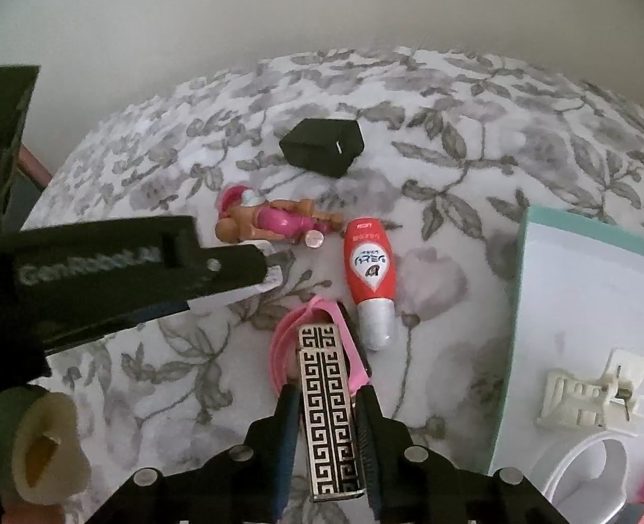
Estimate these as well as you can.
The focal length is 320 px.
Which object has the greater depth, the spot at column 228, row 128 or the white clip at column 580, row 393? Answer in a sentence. Between the spot at column 228, row 128 and the white clip at column 580, row 393, the object deeper in the scene is the spot at column 228, row 128.
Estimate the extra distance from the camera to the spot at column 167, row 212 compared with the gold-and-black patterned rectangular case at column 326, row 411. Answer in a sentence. The extra depth of the spot at column 167, row 212 over the gold-and-black patterned rectangular case at column 326, row 411 is 7.0 inches.
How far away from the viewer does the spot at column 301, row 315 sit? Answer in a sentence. The distance between the lens and the spot at column 301, row 315 is 6.6 inches.
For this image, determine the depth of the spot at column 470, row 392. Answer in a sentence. The distance between the camera and the spot at column 470, row 392 comes out to 5.4 inches.
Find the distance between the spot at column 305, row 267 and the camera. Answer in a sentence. Relative to the camera, the spot at column 305, row 267 sits at a depth of 7.9 inches.
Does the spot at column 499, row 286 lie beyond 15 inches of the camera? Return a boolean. False
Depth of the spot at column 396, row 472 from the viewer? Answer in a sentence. The distance from the camera to the spot at column 396, row 472 is 2.6 inches.
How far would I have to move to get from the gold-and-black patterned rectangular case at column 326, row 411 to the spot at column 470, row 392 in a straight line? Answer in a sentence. The actual distance between the gold-and-black patterned rectangular case at column 326, row 411 and the spot at column 470, row 392 is close to 3.2 inches.
